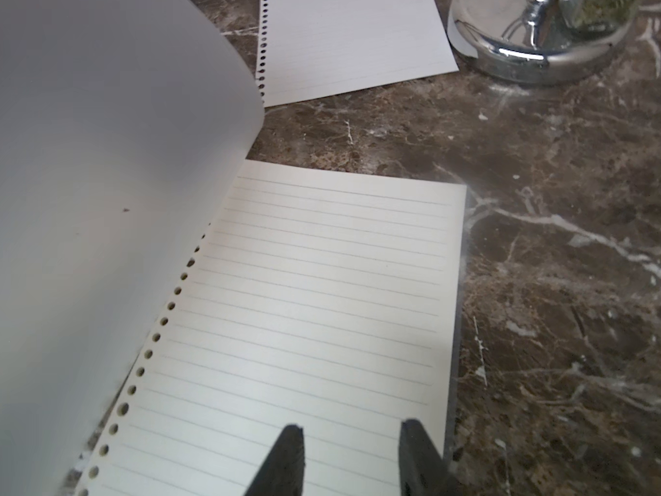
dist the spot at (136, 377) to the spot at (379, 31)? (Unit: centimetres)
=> Approximately 32.6 cm.
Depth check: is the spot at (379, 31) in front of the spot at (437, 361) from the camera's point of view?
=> No.
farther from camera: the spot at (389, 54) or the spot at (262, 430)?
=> That's the spot at (389, 54).
